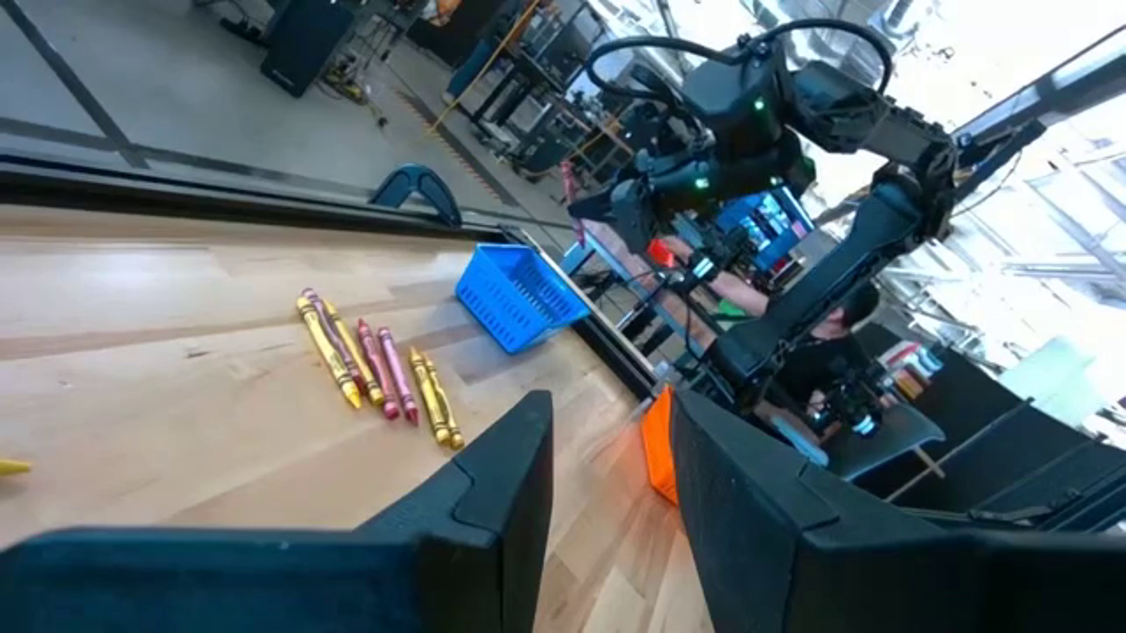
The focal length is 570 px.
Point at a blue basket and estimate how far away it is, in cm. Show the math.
Location: (514, 292)
Endpoints: (475, 248), (550, 332)
Apparent span = √((550 - 475)² + (332 - 248)²) = 113 px
Actual span ≈ 10.8 cm
Distance = focal length × actual span / apparent span = 570 × 10.8 / 113 = 54.5 cm
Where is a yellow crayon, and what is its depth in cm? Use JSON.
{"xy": [307, 308], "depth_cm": 37.8}
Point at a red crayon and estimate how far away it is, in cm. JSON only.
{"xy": [384, 333], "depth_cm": 42.2}
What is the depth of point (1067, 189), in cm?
333.1
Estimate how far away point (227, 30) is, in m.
3.084
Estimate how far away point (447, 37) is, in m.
4.739
